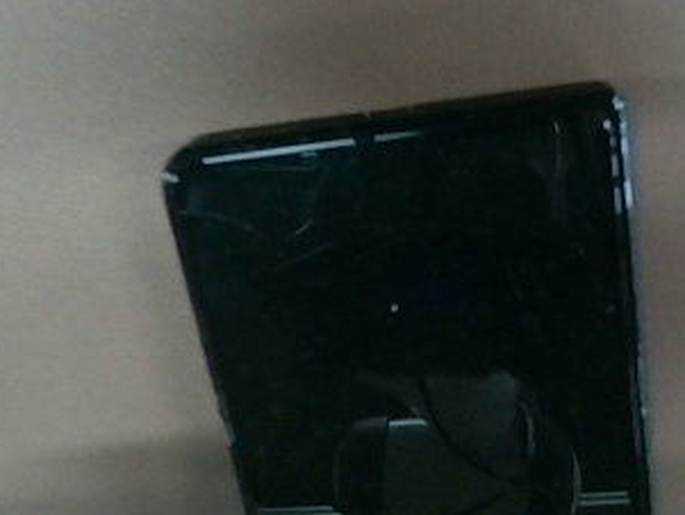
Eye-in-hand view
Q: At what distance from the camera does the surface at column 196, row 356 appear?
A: ~16.0 centimetres
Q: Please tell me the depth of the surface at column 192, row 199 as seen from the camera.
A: ~13.8 centimetres
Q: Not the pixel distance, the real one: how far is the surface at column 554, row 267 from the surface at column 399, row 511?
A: ~5.0 centimetres
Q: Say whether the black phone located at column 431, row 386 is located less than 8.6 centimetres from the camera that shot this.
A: no
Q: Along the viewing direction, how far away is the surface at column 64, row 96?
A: ~14.6 centimetres
